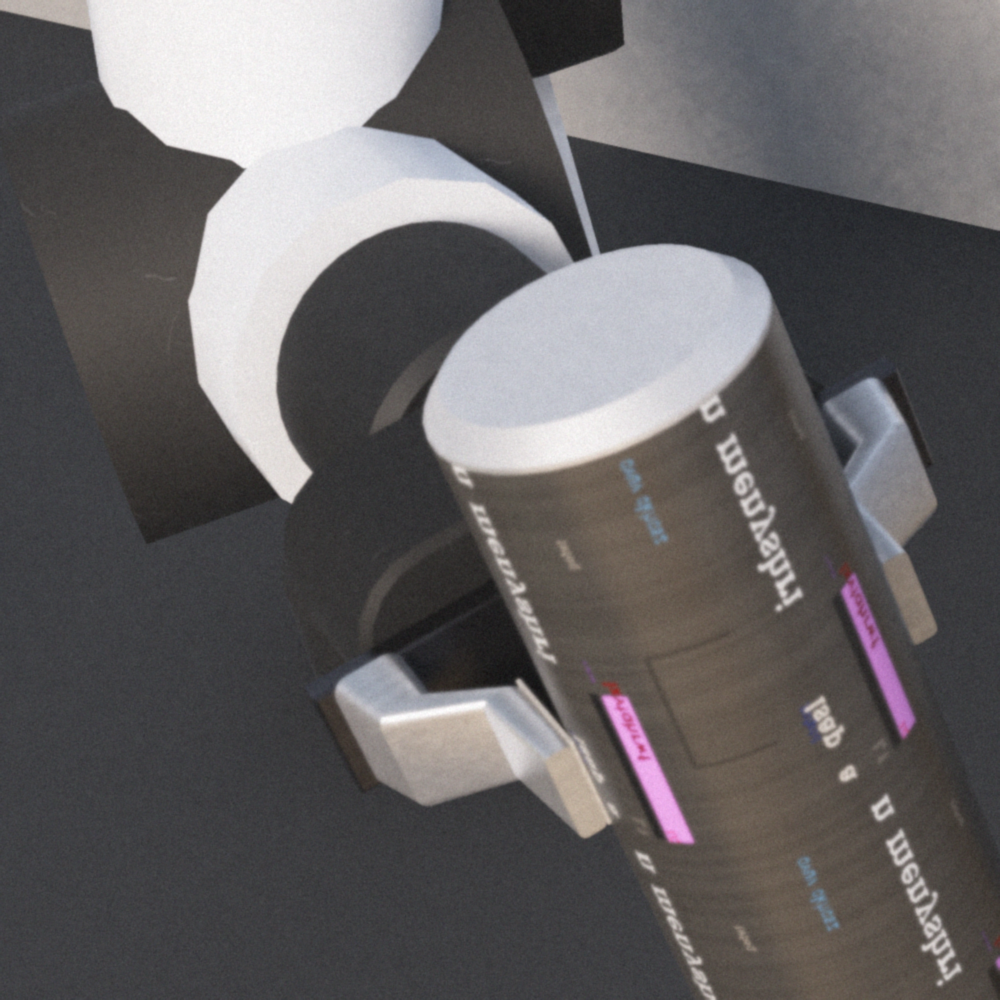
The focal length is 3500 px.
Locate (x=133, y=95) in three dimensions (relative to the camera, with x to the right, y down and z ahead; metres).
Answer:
(-0.072, -0.079, 0.685)

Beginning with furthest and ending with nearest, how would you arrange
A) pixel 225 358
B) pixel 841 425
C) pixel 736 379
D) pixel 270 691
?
pixel 270 691, pixel 225 358, pixel 841 425, pixel 736 379

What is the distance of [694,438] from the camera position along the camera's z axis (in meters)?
0.479

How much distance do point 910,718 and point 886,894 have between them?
27 mm

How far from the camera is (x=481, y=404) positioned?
0.492 meters

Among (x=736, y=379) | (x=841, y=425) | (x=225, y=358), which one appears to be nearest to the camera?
(x=736, y=379)

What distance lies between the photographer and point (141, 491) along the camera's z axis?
69.1 centimetres

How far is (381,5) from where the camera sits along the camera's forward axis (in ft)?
2.209

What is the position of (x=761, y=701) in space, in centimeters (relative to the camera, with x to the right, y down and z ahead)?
(3.7, 2.9, 49.9)

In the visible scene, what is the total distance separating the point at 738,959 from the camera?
527 mm

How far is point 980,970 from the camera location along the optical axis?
0.534 meters

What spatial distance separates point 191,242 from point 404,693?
0.157 metres

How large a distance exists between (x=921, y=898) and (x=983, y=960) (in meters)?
0.019

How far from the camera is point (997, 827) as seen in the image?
765 millimetres

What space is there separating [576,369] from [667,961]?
0.292 metres

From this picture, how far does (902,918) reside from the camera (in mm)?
522

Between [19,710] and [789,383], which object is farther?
[19,710]

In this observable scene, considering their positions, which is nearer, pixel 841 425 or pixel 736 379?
pixel 736 379

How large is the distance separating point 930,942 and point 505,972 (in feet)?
0.826

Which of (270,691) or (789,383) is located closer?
(789,383)

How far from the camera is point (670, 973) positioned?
0.752 metres

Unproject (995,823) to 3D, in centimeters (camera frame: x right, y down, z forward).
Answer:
(10.8, 7.1, 76.6)
